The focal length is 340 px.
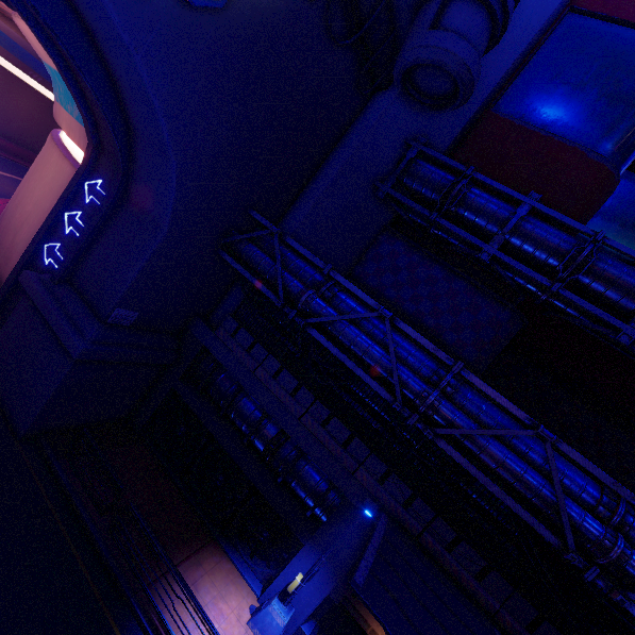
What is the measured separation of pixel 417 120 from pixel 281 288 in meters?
9.68

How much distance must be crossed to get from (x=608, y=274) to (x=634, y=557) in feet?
27.6

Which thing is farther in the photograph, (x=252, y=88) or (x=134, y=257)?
(x=134, y=257)

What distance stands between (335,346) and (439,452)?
5107 millimetres

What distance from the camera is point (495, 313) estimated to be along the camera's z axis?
13920 millimetres

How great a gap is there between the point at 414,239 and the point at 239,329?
9.04 m

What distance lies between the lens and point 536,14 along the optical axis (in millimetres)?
14780

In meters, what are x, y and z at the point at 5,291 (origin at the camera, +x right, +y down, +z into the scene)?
(-11.97, -0.98, 12.76)

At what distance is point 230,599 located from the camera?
11082mm

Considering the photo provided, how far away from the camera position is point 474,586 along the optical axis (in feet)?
32.0

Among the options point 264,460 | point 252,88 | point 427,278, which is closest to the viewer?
point 252,88

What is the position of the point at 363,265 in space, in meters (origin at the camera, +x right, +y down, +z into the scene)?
(2.13, -2.43, 16.01)

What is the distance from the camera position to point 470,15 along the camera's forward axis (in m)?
9.99

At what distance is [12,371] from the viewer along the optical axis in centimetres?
1165

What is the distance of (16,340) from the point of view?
11.8m

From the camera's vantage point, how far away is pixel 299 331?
46.1 ft

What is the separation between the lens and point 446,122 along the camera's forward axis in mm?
15135

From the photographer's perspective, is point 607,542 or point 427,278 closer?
point 607,542

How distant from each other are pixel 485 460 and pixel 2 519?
13017 mm

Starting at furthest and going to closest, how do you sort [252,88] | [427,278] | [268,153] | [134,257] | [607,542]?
[427,278]
[268,153]
[134,257]
[252,88]
[607,542]

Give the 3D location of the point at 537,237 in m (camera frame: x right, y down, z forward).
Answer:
(8.07, -2.92, 12.74)

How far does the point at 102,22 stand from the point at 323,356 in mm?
11361
